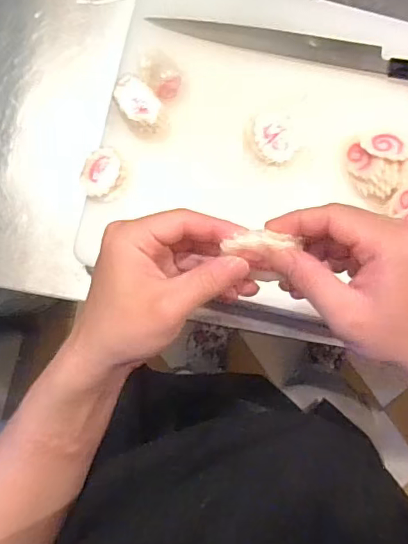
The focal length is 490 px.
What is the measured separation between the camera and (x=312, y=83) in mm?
444

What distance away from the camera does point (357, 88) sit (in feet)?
1.47

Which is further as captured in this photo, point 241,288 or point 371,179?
point 371,179

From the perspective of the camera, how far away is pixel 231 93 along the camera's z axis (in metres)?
0.45

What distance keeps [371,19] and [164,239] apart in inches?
13.19

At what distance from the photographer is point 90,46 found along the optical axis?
504 millimetres

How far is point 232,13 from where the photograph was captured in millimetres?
454

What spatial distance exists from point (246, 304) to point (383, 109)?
0.22 metres

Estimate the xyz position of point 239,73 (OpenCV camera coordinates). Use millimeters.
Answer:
(33, -183, 446)

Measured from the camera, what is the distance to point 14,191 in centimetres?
48.9

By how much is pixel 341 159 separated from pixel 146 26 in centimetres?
21.7

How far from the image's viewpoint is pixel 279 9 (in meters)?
0.46

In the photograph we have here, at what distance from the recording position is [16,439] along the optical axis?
1.037 ft

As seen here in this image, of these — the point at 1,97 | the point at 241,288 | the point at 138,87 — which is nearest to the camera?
the point at 241,288

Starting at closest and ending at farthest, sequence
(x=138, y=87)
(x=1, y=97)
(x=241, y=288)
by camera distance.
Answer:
1. (x=241, y=288)
2. (x=138, y=87)
3. (x=1, y=97)

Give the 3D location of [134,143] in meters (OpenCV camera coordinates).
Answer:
(-0.062, -0.116, 0.441)

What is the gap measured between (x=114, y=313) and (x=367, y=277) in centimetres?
14.5

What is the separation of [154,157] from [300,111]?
0.14 m

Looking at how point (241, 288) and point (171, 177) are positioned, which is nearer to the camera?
point (241, 288)

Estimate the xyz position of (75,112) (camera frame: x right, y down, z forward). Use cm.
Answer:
(-12.9, -16.2, 50.0)

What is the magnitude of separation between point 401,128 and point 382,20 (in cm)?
11.1

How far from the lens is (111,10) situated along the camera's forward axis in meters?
0.51

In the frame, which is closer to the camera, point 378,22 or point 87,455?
point 87,455
